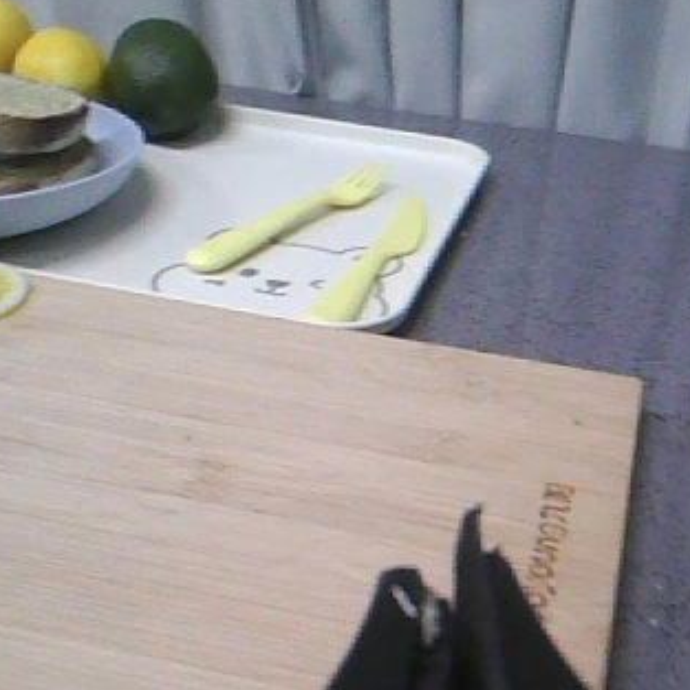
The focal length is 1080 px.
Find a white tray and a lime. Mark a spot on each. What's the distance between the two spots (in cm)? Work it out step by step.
White tray: pixel (192, 188), depth ≈ 62.9 cm
Lime: pixel (162, 78), depth ≈ 66.0 cm
Difference across the image ≈ 7.5 cm
Depth difference = 66.0 - 62.9 = 3.1 cm
Distance = √(difference across the image² + depth difference²) = √(7.5² + 3.1²) = 8.1 cm
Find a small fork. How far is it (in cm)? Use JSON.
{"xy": [358, 186], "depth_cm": 63.3}
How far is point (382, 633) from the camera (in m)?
0.096
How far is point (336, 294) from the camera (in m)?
0.514
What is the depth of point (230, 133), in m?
0.713
